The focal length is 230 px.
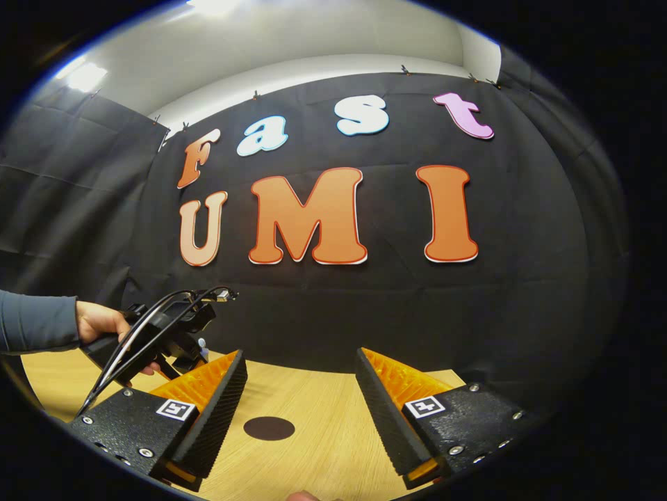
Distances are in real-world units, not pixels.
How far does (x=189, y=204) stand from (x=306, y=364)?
2.726ft

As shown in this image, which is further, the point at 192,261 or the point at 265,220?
the point at 192,261

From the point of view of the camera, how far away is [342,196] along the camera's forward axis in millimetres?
587

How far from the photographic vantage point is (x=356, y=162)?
591 mm

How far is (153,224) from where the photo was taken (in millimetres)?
795

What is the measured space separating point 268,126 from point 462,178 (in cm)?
70.1

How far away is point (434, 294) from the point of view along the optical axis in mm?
509

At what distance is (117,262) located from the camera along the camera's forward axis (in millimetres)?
706

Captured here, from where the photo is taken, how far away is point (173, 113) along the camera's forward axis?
97.1 cm

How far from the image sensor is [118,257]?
0.714 meters

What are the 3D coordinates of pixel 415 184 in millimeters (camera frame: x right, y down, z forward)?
(222, -194, 538)

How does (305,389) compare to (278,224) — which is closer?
(305,389)

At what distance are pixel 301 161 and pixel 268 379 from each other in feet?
2.380

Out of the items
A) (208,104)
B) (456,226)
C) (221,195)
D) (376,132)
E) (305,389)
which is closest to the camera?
(305,389)

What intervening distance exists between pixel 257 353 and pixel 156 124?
149.7 cm

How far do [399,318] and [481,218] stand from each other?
364mm

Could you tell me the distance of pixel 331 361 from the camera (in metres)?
0.564

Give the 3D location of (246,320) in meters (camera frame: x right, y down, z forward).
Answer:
(-0.272, 0.254, 0.640)

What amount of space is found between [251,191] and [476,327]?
821 millimetres

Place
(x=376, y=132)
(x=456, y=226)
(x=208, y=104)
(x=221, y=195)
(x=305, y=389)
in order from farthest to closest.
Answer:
(x=208, y=104), (x=221, y=195), (x=376, y=132), (x=456, y=226), (x=305, y=389)

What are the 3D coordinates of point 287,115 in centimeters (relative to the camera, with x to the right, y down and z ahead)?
(-15.0, -58.8, 69.2)

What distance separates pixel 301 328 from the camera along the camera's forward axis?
1.948 feet
